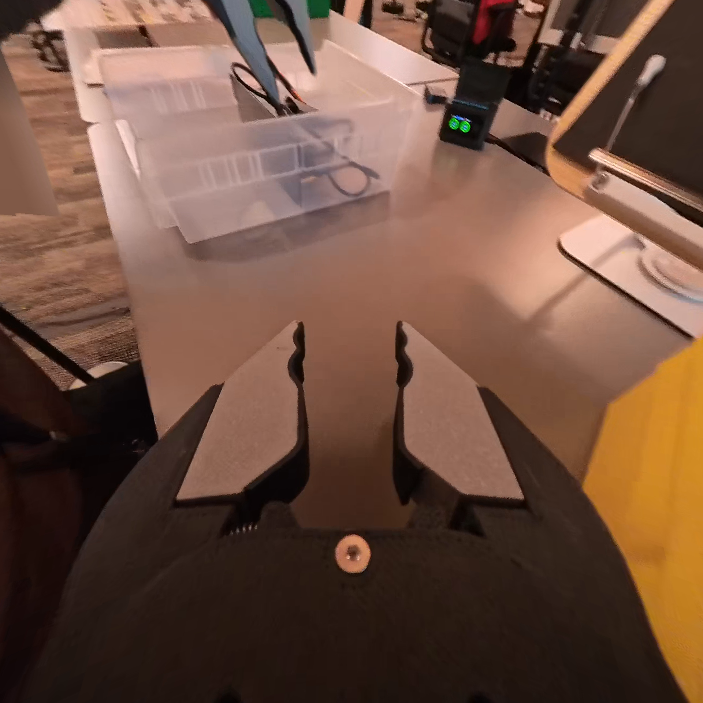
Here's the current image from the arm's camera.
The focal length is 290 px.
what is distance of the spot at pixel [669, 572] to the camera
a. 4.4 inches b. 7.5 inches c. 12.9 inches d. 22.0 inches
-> a
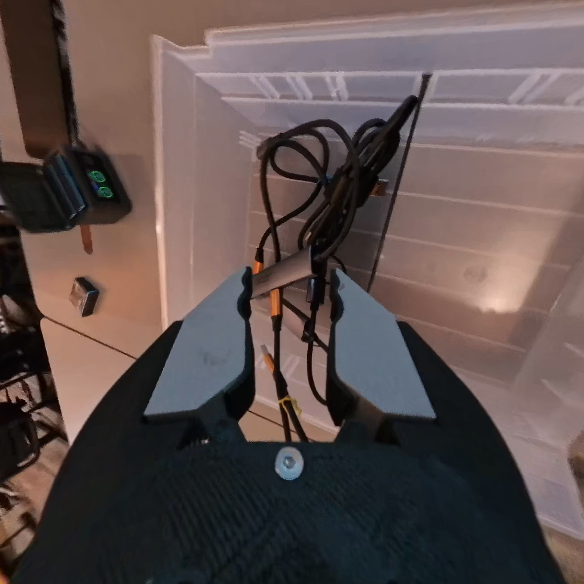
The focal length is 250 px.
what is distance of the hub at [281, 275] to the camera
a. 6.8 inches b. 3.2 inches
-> a
